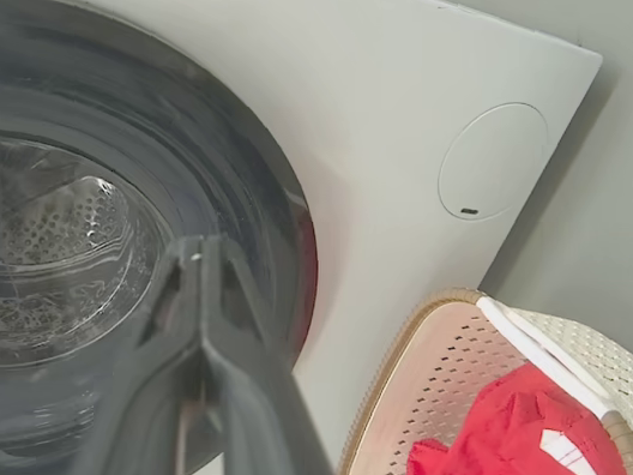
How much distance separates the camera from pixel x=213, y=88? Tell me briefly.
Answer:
Roughly 395 millimeters from the viewpoint.
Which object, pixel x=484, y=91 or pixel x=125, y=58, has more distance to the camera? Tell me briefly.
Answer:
Pixel x=484, y=91, by depth.
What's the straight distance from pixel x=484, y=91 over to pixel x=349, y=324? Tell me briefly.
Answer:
About 237 millimeters apart.
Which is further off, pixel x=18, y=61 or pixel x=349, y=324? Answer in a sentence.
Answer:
I'd go with pixel x=349, y=324.
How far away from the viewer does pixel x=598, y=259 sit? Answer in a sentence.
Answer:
Pixel x=598, y=259 sits about 546 millimeters away.
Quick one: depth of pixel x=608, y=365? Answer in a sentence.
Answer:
Its depth is about 430 millimeters.
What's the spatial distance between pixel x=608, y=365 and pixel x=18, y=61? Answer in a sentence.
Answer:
It's about 437 millimeters.
